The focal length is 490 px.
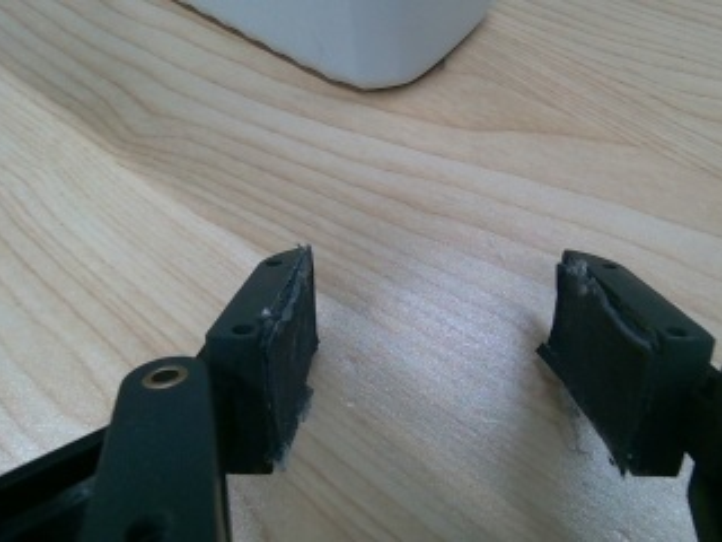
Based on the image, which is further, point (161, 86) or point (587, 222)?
point (161, 86)

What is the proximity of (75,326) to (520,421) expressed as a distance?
3.90 inches

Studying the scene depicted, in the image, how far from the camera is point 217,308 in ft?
0.375

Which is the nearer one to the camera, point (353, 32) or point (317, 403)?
point (317, 403)

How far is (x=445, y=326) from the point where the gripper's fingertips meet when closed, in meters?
0.007

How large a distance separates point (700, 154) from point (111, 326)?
157 mm

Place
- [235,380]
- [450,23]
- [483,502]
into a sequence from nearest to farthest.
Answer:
[235,380], [483,502], [450,23]

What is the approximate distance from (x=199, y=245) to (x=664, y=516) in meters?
0.115

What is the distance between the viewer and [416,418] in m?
0.099

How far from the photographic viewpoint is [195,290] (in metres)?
0.117

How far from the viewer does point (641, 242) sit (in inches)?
4.59

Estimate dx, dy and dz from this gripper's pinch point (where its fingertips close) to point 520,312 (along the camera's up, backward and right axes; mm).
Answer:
(-3, 2, 19)

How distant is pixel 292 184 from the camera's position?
13.1cm

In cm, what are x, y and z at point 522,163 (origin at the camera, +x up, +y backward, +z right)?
(2.9, -13.1, 4.4)

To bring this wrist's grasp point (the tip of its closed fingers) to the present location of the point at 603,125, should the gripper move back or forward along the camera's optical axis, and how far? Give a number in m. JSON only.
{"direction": "forward", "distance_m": 0.025}

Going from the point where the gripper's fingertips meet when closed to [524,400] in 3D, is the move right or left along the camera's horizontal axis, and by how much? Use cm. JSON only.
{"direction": "right", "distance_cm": 1.7}

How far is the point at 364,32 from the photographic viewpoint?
4.94 inches

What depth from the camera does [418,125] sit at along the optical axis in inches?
5.49

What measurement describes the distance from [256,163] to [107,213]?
39mm

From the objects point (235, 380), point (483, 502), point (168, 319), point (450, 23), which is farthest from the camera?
point (450, 23)

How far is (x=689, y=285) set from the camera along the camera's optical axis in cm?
11.0

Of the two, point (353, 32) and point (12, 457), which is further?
point (353, 32)

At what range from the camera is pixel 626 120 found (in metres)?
0.137

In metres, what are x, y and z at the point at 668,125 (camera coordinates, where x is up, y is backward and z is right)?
(0.042, -0.135, 0.089)

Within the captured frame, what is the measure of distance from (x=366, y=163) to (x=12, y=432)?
0.099m

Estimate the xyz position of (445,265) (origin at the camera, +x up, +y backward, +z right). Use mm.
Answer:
(1, -117, 20)

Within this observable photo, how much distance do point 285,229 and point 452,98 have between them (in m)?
0.065
